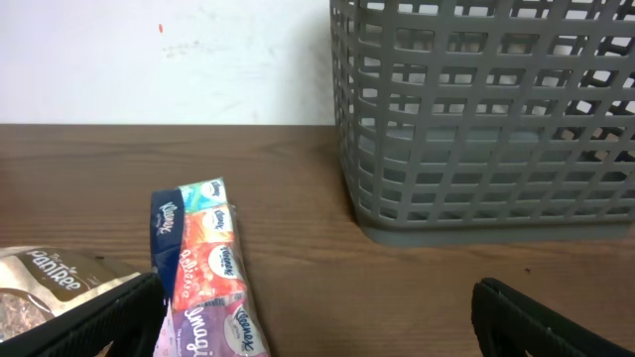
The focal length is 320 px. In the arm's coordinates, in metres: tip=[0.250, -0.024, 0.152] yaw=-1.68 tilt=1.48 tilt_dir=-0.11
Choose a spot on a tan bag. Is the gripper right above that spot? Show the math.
Tan bag: at (50, 289)
Going straight down, the gripper lands: below the image
Offset right in the image ≈ -0.202 m
Offset up in the image ≈ 0.101 m
Image right, in the arm's axes = (cos(yaw), sin(yaw)) = (cos(-1.68), sin(-1.68)) = (-0.109, -0.994)
Image up, in the arm's axes = (-sin(yaw), cos(yaw)) = (0.994, -0.109)
Move = offset right × image right + offset up × image up = -0.202 × (-0.109, -0.994) + 0.101 × (0.994, -0.109) = (0.122, 0.190) m
Target = tip + move = (0.250, -0.024) + (0.122, 0.190) = (0.372, 0.166) m
Length of the move = √(0.122² + 0.190²) = 0.226 m
Lined up (within 0.02 m)? 0.226 ≥ 0.02, so no
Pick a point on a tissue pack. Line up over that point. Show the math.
Tissue pack: at (203, 273)
Going straight down, the gripper lands: below the image
Offset right in the image ≈ -0.078 m
Offset up in the image ≈ 0.098 m
Image right, in the arm's axes = (cos(yaw), sin(yaw)) = (cos(-1.68), sin(-1.68)) = (-0.109, -0.994)
Image up, in the arm's axes = (-sin(yaw), cos(yaw)) = (0.994, -0.109)
Move = offset right × image right + offset up × image up = -0.078 × (-0.109, -0.994) + 0.098 × (0.994, -0.109) = (0.106, 0.067) m
Target = tip + move = (0.250, -0.024) + (0.106, 0.067) = (0.356, 0.043) m
Length of the move = √(0.106² + 0.067²) = 0.125 m
Already lined up (within 0.02 m)? 0.125 ≥ 0.02, so no
